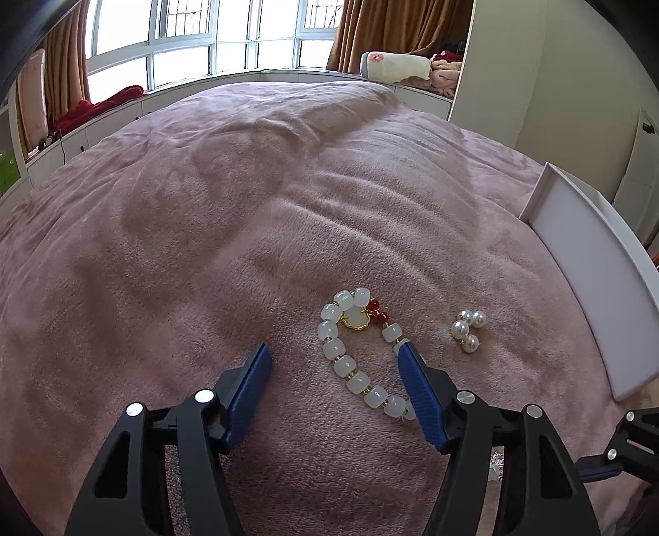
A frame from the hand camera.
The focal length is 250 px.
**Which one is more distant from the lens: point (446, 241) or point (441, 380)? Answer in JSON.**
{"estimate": "point (446, 241)"}

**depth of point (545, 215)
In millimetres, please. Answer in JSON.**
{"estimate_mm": 241}

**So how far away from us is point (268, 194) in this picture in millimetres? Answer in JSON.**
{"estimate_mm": 196}

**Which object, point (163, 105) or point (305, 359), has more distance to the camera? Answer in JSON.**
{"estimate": "point (163, 105)"}

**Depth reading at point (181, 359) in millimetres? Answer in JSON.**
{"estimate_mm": 100}

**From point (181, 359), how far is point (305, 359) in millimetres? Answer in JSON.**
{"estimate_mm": 60}

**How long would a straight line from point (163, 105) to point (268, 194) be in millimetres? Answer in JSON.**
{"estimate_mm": 1462}

